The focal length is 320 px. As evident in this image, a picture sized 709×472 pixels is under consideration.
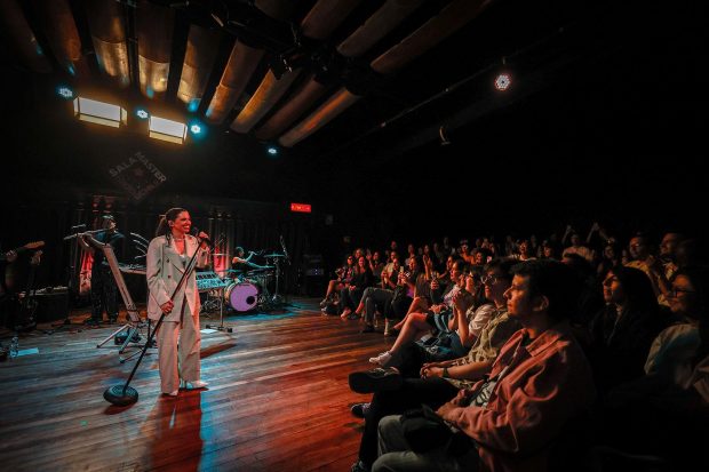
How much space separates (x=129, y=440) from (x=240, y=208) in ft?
24.9

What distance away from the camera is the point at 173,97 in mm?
6977

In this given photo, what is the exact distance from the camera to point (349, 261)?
7.81 metres

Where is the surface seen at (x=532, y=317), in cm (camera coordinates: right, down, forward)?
(72, 33, 129)

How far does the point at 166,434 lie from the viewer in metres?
2.23

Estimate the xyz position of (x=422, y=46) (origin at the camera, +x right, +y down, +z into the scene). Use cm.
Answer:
(92, -256, 433)

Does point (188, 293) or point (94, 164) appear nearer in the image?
point (188, 293)

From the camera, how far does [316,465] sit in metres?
1.94

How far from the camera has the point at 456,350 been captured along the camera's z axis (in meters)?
2.76

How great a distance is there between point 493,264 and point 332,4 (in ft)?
11.6

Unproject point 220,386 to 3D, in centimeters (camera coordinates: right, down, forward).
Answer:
(-129, 145, 308)

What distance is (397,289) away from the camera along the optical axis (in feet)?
19.2

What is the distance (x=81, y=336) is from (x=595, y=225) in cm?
891

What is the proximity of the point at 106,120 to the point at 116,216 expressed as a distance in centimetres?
216

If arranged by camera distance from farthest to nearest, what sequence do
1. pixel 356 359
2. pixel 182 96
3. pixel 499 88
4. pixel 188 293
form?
1. pixel 182 96
2. pixel 499 88
3. pixel 356 359
4. pixel 188 293

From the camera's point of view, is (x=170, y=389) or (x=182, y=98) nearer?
(x=170, y=389)

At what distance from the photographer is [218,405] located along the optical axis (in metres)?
2.70

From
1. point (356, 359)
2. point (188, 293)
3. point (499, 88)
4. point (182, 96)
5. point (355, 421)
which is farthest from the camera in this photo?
point (182, 96)

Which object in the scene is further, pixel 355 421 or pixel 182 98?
pixel 182 98

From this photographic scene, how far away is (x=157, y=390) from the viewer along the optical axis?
296 centimetres

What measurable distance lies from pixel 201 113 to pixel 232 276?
392cm

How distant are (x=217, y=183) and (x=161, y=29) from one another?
4810 mm

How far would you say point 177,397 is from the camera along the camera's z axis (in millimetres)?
2836
